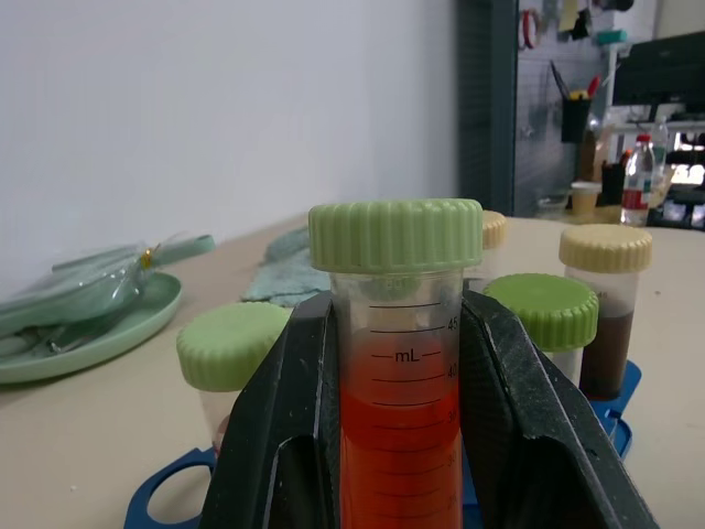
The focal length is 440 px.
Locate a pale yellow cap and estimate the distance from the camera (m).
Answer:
(606, 250), 0.176 m

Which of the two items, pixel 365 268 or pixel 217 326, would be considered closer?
pixel 365 268

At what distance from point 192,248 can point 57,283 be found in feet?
0.411

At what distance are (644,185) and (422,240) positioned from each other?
126.4 centimetres

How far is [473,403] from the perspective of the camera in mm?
77

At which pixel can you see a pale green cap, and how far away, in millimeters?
(397, 234), 71 millimeters

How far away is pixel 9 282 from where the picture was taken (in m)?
0.457

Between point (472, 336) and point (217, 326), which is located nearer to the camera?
point (472, 336)

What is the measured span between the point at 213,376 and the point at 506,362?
8.4 cm

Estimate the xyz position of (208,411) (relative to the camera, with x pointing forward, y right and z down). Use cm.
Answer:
(13.5, -4.5, 4.5)

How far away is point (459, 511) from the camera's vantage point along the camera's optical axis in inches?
3.75

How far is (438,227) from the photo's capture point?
0.072 meters

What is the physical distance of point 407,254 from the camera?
7.1cm

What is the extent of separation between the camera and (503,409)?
61 mm

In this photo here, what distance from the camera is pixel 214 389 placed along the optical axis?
12.4 cm

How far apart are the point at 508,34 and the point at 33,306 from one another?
3.480ft

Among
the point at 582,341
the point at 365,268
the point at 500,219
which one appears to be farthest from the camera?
the point at 500,219

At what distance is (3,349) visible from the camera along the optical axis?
13.73 inches

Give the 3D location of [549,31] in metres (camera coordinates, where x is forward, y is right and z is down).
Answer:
(1.135, 0.512, -0.620)
